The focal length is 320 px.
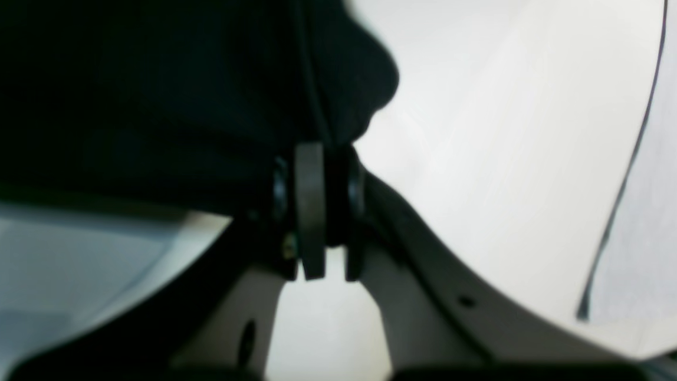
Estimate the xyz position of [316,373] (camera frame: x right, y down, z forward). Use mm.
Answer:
(-14, 114, 201)

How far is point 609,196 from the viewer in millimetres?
287

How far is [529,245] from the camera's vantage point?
0.257 meters

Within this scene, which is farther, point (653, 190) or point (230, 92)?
point (653, 190)

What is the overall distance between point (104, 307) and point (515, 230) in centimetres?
26.1

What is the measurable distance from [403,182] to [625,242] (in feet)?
0.886

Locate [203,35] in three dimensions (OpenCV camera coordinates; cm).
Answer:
(-5.5, -6.3, 12.9)

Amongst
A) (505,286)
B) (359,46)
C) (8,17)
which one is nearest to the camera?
(8,17)

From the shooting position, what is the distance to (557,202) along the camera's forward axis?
0.852 ft

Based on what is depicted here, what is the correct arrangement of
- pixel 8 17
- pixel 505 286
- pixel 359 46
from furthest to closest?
1. pixel 505 286
2. pixel 359 46
3. pixel 8 17

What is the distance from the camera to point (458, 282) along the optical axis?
63 mm

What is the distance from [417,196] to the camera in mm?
203

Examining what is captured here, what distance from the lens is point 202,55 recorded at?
0.427ft

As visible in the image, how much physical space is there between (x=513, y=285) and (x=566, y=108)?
13.9 centimetres

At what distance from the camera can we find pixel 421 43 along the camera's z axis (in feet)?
0.595

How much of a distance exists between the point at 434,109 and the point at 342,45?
7.1cm

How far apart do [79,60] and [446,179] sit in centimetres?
19.4

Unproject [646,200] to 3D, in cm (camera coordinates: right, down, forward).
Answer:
(29.7, 1.0, 31.6)

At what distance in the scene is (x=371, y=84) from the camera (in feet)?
0.541

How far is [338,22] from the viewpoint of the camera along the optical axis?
0.153m

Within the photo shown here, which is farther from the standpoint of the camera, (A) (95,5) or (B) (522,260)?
(B) (522,260)

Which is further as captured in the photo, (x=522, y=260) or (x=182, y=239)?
(x=522, y=260)

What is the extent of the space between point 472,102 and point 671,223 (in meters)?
0.319
